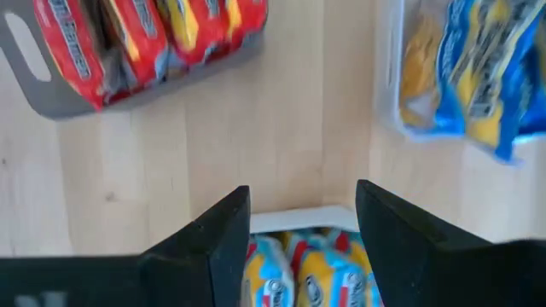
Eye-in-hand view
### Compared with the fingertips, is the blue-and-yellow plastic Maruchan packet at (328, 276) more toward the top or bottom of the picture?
The blue-and-yellow plastic Maruchan packet at (328, 276) is closer to the bottom edge than the fingertips.

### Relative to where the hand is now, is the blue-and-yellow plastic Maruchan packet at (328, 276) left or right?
From what I can see, right.

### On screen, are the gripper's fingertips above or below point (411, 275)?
In the shot, the gripper's fingertips are above point (411, 275).

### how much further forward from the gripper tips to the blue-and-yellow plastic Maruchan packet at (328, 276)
4.6 centimeters forward.

